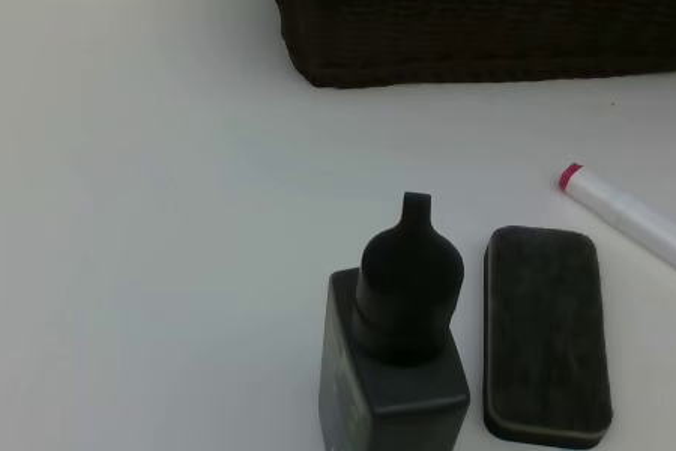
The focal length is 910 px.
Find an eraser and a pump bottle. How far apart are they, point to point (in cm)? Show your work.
Eraser: pixel (546, 334), depth ≈ 40.8 cm
Pump bottle: pixel (395, 391), depth ≈ 29.7 cm
Difference across the image ≈ 8.6 cm
Depth difference = 40.8 − 29.7 = 11.1 cm
Total distance = √(difference across the image² + depth difference²) = √(8.6² + 11.1²) = 14.0 cm
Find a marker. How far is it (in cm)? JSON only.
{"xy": [643, 223], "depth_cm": 45.5}
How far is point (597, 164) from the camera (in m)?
0.496
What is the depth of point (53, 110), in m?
0.531
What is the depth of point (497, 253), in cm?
43.6
